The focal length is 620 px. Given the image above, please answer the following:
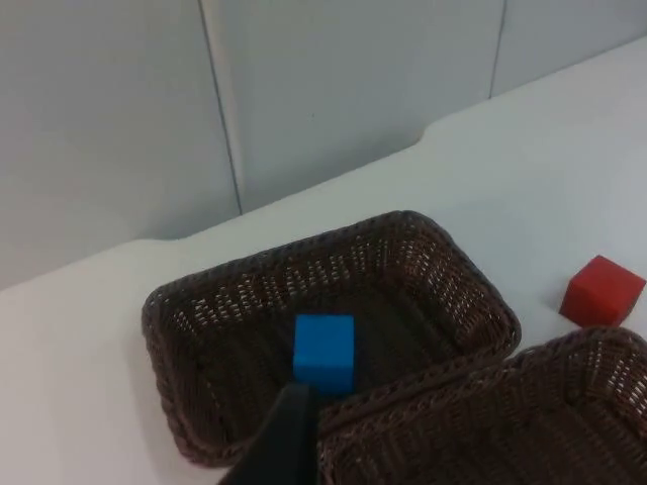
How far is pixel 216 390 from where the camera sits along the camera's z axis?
21.35 inches

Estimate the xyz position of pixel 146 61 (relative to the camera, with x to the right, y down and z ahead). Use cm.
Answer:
(-17.2, -18.3, 59.1)

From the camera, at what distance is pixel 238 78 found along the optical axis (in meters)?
0.655

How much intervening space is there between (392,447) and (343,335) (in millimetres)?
96

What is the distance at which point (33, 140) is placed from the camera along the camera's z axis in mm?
580

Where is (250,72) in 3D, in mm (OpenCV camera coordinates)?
(-82, -192, 659)

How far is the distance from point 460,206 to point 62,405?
471 mm

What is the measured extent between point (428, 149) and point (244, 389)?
42.8 centimetres

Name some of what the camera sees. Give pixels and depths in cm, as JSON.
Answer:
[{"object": "blue cube", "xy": [325, 352], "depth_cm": 50.6}]

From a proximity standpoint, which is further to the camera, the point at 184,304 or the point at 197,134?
the point at 197,134

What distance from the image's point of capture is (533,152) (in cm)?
80.5

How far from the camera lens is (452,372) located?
1.606ft

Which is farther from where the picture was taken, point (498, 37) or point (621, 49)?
point (621, 49)

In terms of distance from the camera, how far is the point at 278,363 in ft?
1.843

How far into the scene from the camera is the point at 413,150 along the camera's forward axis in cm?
81.6

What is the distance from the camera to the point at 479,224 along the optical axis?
2.328ft

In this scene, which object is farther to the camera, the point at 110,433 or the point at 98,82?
the point at 98,82

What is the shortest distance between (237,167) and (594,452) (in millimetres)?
469
